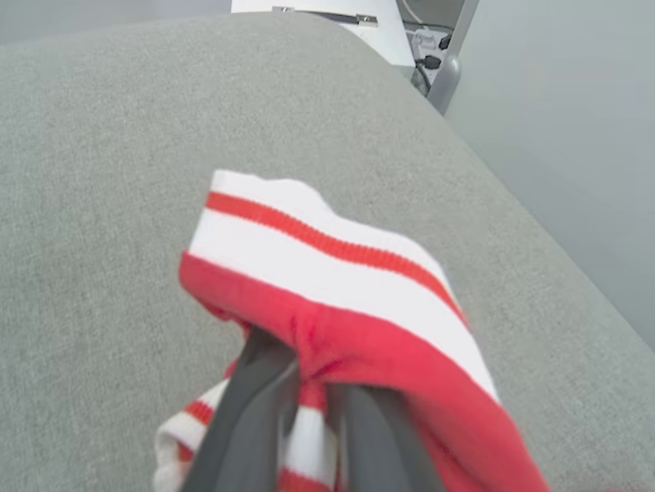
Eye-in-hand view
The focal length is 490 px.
**In the actual world, the spot at pixel (642,73) is how far from the spot at pixel (307,157) (cm)?**
34.2 centimeters

**Can you estimate how far the spot at pixel (581,429) is from the spot at pixel (548,383) (cm)?**
2.6 centimeters

**Tell me: the spot at pixel (642,73) or the spot at pixel (142,239), which is nearer the camera?**
the spot at pixel (142,239)

**In terms of distance from the camera, does the spot at pixel (105,7) exceed the spot at pixel (581,429)? Return a boolean.**
true

**For this image, determine the depth of the spot at pixel (132,362). [cm]**
24.7 centimeters

**Can you tell me whether the spot at pixel (548,383) or the spot at pixel (307,157) is closer to the camera?**
the spot at pixel (548,383)

